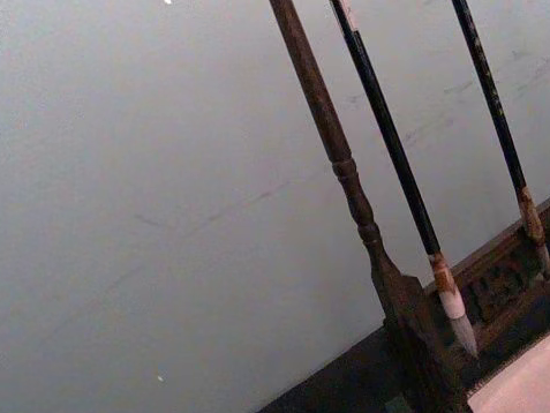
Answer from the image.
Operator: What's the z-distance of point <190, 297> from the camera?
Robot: 40.3 cm
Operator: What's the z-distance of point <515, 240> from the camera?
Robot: 27.6 cm
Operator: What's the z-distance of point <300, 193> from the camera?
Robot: 40.7 cm
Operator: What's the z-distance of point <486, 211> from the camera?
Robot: 46.8 cm
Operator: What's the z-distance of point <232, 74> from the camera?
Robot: 36.4 cm
